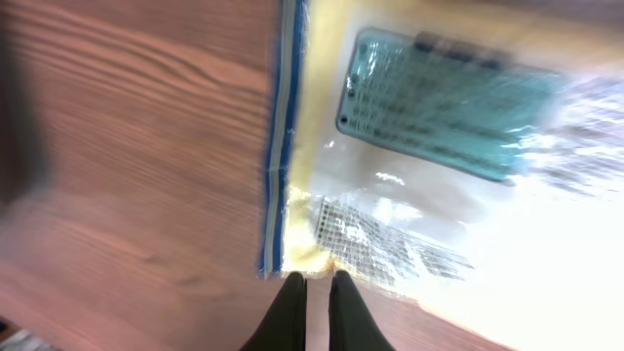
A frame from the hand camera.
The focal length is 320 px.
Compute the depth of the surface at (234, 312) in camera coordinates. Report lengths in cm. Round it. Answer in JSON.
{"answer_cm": 24}
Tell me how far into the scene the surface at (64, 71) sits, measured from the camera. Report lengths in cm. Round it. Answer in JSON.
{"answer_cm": 19}
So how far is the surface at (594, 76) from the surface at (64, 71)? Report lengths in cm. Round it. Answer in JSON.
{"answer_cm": 26}
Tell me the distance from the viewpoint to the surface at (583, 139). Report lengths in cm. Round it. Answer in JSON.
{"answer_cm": 11}
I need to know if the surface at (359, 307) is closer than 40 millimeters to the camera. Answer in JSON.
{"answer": false}
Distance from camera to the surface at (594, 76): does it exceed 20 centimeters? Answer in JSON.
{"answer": false}
